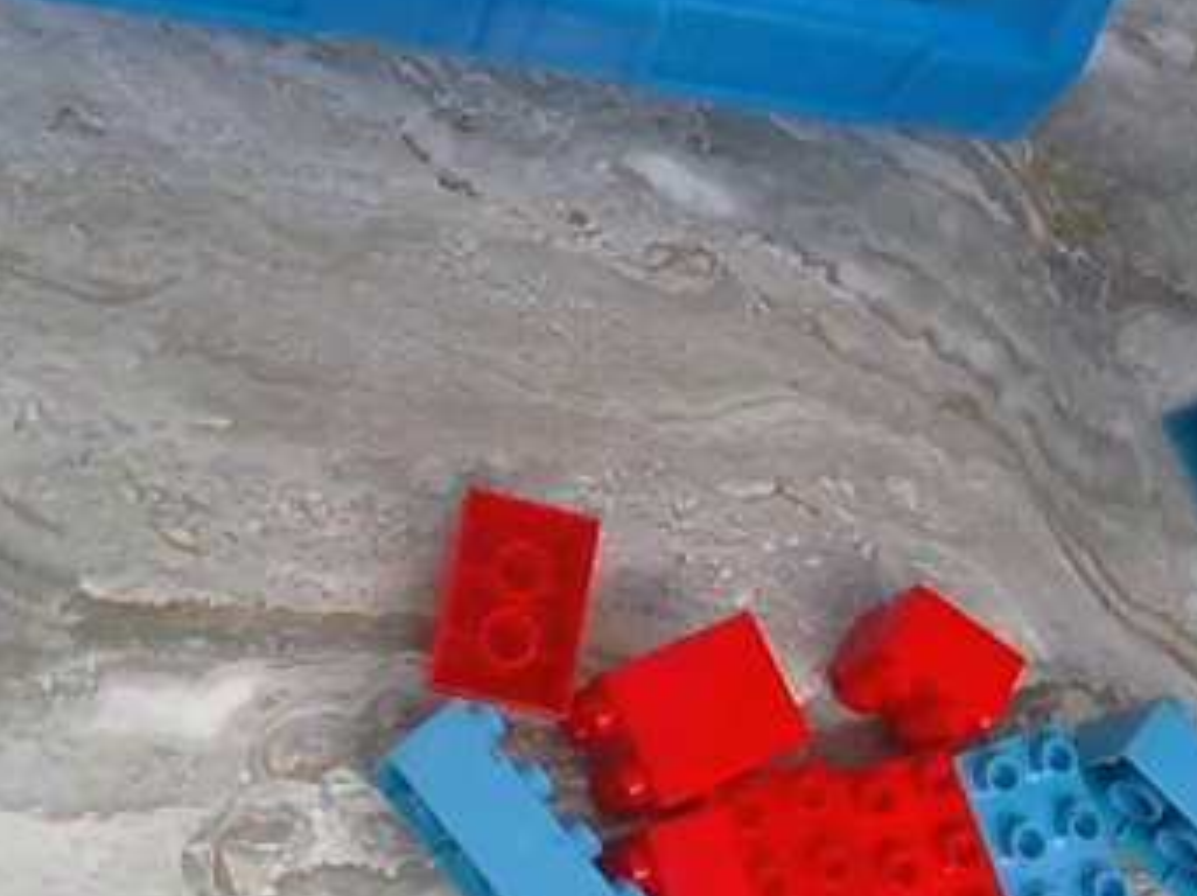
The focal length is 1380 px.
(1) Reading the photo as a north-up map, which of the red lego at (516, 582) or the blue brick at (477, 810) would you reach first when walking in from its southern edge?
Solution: the blue brick
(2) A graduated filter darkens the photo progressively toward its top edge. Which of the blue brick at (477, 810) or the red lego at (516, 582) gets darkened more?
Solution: the red lego
